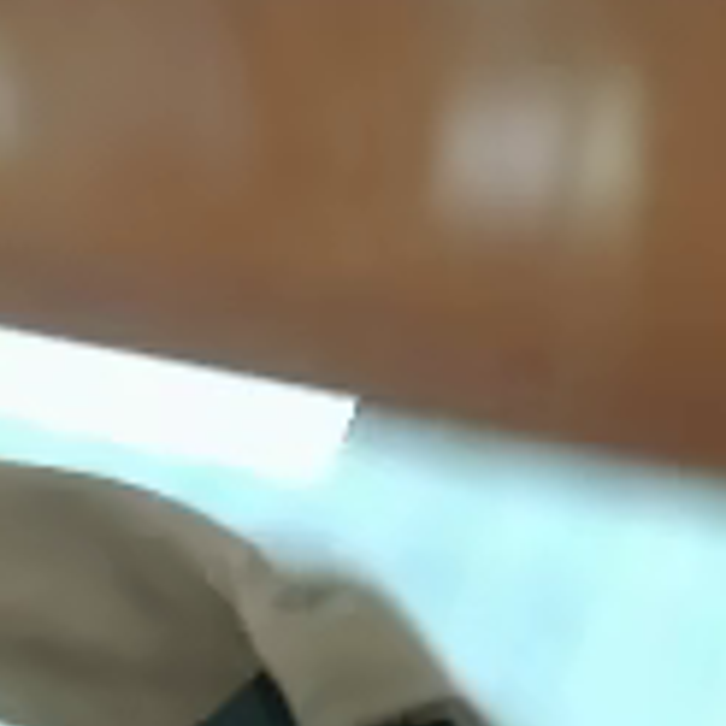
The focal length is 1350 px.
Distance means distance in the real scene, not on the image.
How distant is the point at (416, 244) from the point at (309, 427)?
~14.1 centimeters
what depth is the point at (622, 545) at
~71.4 centimeters
does the point at (717, 303) sit further than 53 centimeters away from the lens
Return a boolean.
true
Not the pixel distance, the real one: how far is the point at (622, 545) from the point at (717, 303)?
~16.3 centimeters
Please compare the point at (658, 652) and the point at (522, 268) and say which is nearer to the camera.
the point at (658, 652)
Report the point-to-point distance between the point at (522, 268) and the point at (658, 652).
~25.4 centimeters
If I'm looking through this camera, how far away is the point at (357, 416)?
~79.3 centimeters
Less than 100 centimeters from the camera: is that where the point at (309, 427) is? Return a boolean.
true
